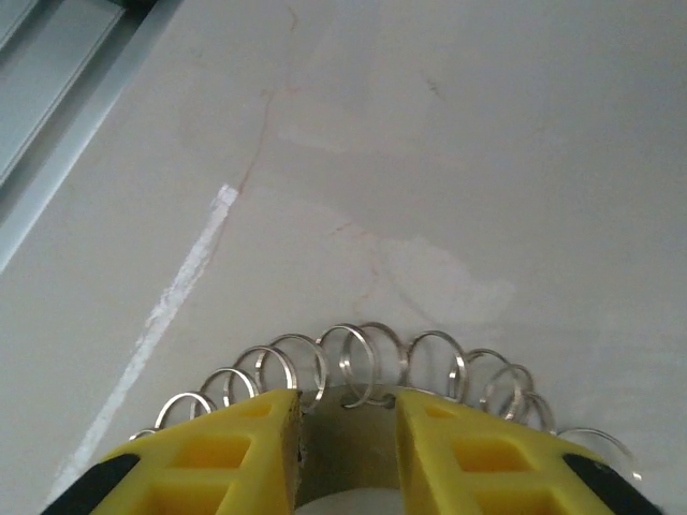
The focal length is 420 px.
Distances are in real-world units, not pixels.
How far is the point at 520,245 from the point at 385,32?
0.089 metres

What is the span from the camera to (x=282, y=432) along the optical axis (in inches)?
2.85

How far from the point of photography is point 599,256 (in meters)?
0.134

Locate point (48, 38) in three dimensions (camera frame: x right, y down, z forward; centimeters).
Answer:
(-10.5, -7.9, 14.9)

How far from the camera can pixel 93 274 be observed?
0.426ft

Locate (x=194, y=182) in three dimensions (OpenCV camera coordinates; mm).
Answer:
(-48, -24, 137)

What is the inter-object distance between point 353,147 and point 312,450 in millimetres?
95

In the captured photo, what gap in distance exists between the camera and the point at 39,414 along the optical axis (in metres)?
0.120

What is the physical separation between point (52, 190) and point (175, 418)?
0.084 metres

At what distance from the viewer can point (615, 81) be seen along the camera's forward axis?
14.9cm

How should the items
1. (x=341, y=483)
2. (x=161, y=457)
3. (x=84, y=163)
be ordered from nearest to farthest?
(x=161, y=457) → (x=341, y=483) → (x=84, y=163)

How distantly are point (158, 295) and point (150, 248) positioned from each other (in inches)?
0.60

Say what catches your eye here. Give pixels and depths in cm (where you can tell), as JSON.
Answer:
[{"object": "keyring", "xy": [365, 359]}, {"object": "desk", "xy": [451, 161], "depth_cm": 14.0}]

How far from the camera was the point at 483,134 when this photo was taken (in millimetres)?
143

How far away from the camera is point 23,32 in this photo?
15.0 cm

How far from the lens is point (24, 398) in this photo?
4.78 inches

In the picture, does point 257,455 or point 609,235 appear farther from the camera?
point 609,235

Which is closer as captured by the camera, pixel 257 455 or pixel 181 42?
pixel 257 455
